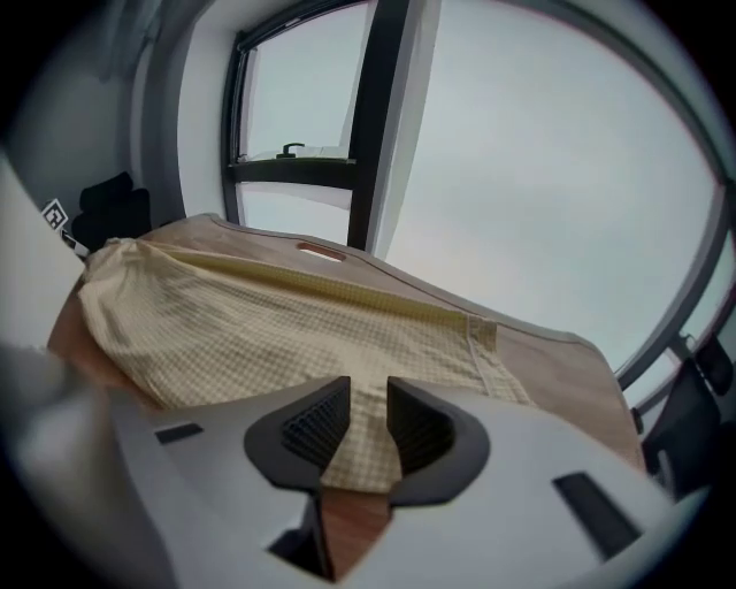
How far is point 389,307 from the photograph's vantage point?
18.3 centimetres

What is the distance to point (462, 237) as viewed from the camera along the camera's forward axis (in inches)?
21.17

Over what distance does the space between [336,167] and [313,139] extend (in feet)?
0.761

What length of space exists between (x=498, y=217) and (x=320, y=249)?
21.62 inches

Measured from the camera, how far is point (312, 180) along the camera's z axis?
598 mm

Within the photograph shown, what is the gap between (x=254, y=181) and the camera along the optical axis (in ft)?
2.348

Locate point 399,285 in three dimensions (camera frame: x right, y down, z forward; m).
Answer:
(0.051, -0.010, 0.278)

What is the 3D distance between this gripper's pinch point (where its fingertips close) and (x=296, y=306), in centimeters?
10.2

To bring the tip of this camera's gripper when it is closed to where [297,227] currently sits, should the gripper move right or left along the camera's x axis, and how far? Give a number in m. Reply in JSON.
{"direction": "left", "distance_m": 0.339}

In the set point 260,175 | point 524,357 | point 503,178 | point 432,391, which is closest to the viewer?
point 432,391

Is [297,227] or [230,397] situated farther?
[297,227]

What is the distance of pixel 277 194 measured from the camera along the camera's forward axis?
733 millimetres

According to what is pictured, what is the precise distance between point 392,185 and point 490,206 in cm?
33.4

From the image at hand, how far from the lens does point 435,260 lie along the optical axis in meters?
0.622

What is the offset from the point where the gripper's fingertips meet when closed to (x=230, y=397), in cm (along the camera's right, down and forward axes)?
(-11.3, 4.0, 0.7)

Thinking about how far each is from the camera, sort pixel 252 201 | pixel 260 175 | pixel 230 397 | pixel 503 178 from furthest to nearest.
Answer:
pixel 252 201 > pixel 260 175 > pixel 503 178 > pixel 230 397

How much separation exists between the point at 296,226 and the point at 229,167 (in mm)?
593

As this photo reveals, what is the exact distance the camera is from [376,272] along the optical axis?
303 mm

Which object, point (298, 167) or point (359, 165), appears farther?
point (298, 167)

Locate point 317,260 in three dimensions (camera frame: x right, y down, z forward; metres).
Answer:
(-0.091, -0.057, 0.305)

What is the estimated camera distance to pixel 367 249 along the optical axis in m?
0.626

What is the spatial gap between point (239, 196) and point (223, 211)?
13.6 cm

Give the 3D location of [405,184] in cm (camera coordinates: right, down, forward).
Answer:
(12.8, -36.9, 53.4)

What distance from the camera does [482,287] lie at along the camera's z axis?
1.920 ft

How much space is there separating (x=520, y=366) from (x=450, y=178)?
1.797ft

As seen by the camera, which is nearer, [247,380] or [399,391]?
[399,391]

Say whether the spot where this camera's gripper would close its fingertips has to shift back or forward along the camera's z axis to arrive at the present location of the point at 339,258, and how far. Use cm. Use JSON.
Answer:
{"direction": "forward", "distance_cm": 21.8}
